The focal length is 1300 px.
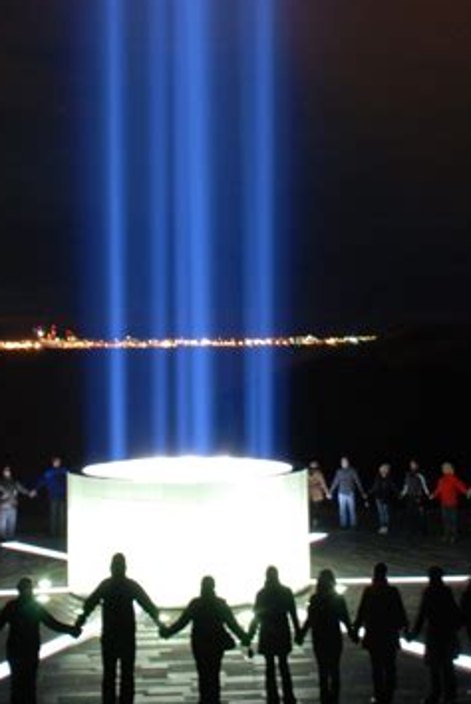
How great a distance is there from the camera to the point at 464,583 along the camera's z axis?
19345 millimetres

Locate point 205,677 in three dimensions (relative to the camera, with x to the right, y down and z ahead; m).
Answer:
(-0.28, 3.00, 12.33)

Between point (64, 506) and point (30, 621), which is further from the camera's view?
point (64, 506)

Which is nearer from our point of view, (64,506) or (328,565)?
(328,565)

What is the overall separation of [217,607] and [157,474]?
7154 mm

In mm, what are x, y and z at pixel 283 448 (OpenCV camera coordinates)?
(2667, 5393, 73928)

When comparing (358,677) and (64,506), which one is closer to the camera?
(358,677)

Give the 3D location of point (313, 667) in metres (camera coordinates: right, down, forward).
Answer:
(0.84, 3.43, 14.59)

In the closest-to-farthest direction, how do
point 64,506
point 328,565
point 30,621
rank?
point 30,621, point 328,565, point 64,506

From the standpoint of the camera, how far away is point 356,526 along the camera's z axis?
2563 cm

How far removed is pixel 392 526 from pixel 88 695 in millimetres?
12902

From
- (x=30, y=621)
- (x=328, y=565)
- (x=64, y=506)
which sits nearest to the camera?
(x=30, y=621)

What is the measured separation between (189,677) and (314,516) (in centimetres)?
1357

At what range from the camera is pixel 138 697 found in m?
13.4

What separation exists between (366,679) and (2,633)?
4966 mm

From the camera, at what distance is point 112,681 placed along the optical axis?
12.3 meters

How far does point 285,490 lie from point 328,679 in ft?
16.4

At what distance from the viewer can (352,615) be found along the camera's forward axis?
55.1 ft

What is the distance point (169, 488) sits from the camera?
17.1 m

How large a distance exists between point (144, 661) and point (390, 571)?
6255 millimetres

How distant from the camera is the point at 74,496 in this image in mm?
18057

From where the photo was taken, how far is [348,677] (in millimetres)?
14142

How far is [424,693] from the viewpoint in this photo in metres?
13.5
